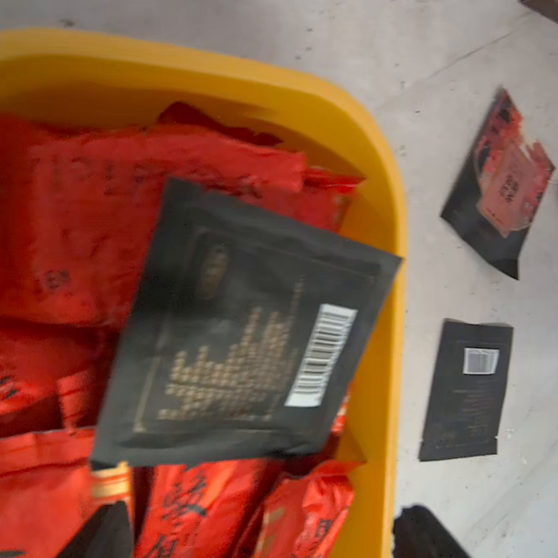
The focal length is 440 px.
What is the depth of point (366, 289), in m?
0.15
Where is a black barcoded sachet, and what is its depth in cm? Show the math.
Location: (259, 303)
Edge pixels: (204, 462), (285, 217)
Span in pixels = sqrt((285 - 204)^2 + (462 - 217)^2) = 258 px
Physical span: about 7.8 cm
Depth = focal length * physical span / span in pixels = 440 * 7.8 / 258 = 13.3 cm
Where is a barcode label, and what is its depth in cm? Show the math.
Location: (333, 322)
Edge pixels: (303, 407), (339, 306)
Span in pixels = sqrt((339 - 303)^2 + (407 - 306)^2) = 107 px
Physical span: about 3.6 cm
Depth = focal length * physical span / span in pixels = 440 * 3.6 / 107 = 14.8 cm
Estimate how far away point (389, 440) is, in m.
0.18
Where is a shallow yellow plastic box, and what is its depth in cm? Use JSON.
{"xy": [44, 73], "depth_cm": 11.3}
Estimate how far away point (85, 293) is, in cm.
12.5
